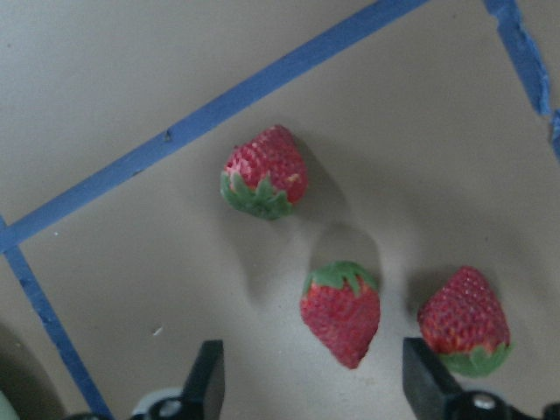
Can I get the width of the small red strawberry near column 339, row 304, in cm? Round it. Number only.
3

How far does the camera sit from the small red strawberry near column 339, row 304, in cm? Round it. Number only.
15

